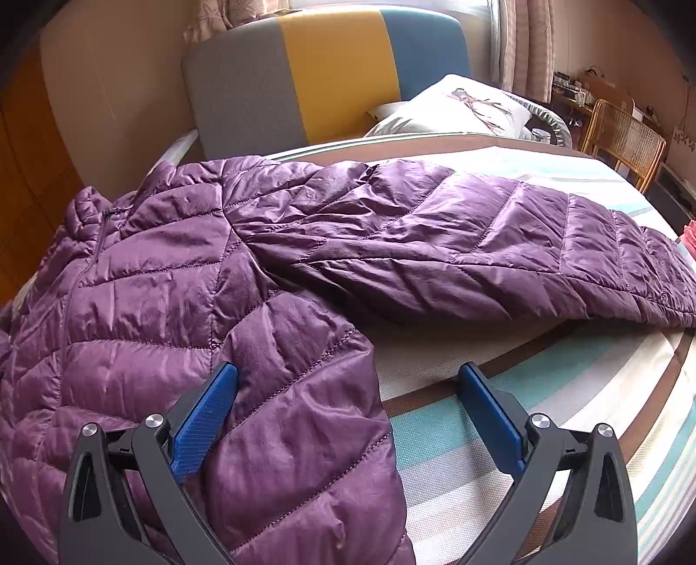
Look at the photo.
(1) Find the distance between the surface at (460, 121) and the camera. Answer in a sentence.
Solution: The surface at (460, 121) is at a depth of 20 inches.
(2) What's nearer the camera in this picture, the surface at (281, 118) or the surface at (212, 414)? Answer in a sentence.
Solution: When the surface at (281, 118) and the surface at (212, 414) are compared by distance to the camera, the closer is the surface at (212, 414).
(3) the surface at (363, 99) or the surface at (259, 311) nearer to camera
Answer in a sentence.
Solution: Of the surface at (259, 311) and the surface at (363, 99), the one nearer the lens is the surface at (259, 311).
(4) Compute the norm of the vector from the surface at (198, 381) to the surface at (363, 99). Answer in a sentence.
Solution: The surface at (198, 381) and the surface at (363, 99) are 40 inches apart.
